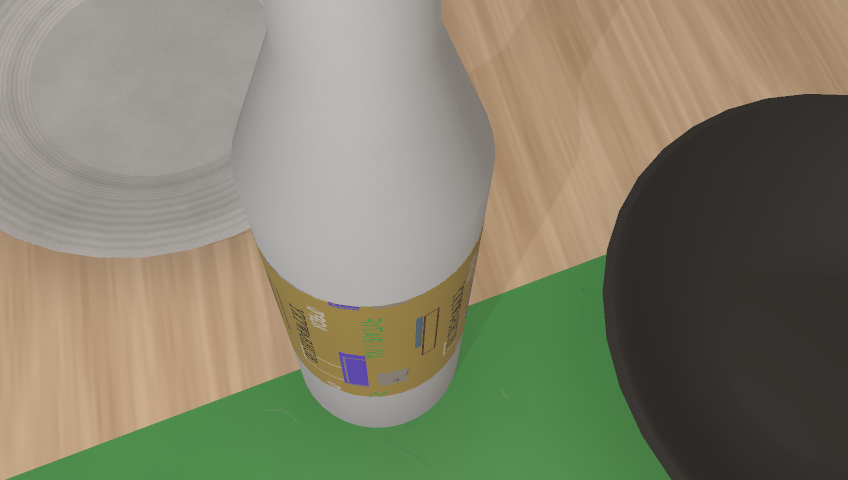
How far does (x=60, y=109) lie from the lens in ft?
1.15

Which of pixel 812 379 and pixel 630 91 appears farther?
pixel 630 91

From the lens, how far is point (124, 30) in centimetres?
37.1

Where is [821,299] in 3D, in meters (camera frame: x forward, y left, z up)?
(0.319, -0.155, -0.023)

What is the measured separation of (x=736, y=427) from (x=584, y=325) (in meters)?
0.07

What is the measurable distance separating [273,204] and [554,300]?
17.5 centimetres

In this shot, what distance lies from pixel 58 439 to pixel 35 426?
10mm

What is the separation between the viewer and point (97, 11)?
14.80 inches

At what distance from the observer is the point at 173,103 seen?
0.35 metres

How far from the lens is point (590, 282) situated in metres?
0.32

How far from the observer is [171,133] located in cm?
34.7

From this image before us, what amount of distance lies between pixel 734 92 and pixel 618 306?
0.14m

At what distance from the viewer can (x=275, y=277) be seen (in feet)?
0.67

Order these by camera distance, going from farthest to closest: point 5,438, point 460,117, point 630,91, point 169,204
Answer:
point 630,91 > point 169,204 > point 5,438 > point 460,117

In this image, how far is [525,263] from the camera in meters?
0.33

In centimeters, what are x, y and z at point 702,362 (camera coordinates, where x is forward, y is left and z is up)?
(30.5, -10.4, -4.6)

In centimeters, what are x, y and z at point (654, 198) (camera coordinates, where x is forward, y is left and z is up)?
(30.1, -8.5, 1.5)

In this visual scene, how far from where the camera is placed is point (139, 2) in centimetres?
37.9

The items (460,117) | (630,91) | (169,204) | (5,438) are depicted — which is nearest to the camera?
(460,117)

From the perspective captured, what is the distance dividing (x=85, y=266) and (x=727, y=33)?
303mm

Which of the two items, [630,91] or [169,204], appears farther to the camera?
[630,91]

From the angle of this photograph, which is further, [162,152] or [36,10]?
[36,10]

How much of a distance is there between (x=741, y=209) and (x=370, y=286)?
0.20m
